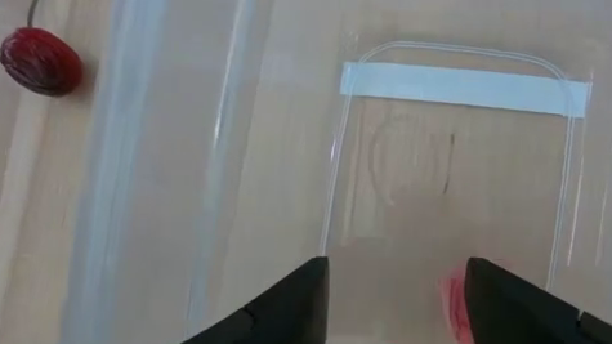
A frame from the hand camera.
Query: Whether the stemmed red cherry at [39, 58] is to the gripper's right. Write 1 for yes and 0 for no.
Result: 0
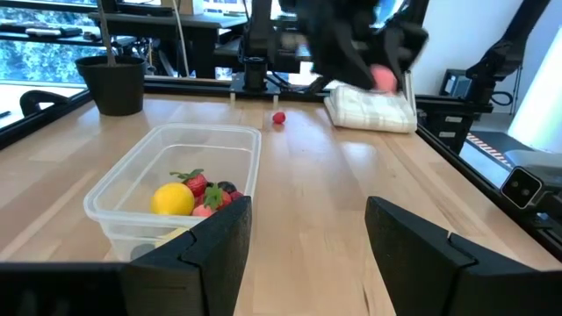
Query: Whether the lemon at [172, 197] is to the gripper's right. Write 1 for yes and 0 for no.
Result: 0
